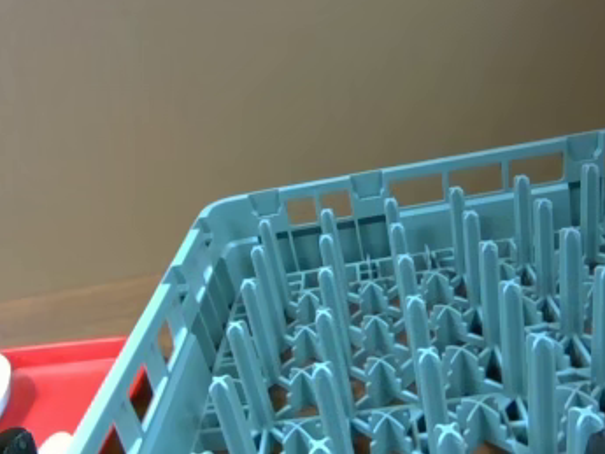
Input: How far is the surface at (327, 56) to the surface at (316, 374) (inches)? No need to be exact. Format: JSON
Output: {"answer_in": 15}
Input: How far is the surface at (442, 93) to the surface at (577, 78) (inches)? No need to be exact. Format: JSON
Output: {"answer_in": 5}
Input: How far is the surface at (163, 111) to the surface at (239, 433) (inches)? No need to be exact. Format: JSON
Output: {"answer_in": 15}
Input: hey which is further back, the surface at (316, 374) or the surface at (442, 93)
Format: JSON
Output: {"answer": "surface at (442, 93)"}
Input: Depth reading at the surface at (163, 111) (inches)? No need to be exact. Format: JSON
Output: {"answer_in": 23}
